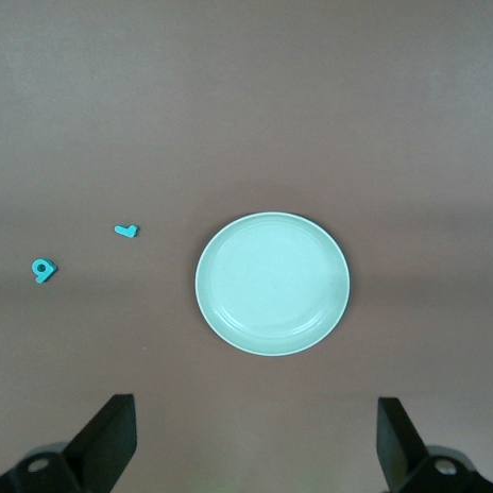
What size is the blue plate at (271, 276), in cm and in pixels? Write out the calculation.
Actual size ≈ 19.7 cm
Opposite edges: (196, 284), (349, 284)
Size in pixels = 349 - 196 = 153 px
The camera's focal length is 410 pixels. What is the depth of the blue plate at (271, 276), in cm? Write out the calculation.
Depth = focal length × actual size / size in pixels = 410 × 19.7 / 153 = 52.8 cm
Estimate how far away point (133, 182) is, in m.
0.510
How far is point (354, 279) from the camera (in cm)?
55.2
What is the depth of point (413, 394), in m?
0.605
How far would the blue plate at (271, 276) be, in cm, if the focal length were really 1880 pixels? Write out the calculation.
Depth = focal length × actual size / size in pixels = 1880 × 19.7 / 153 = 242.1 cm
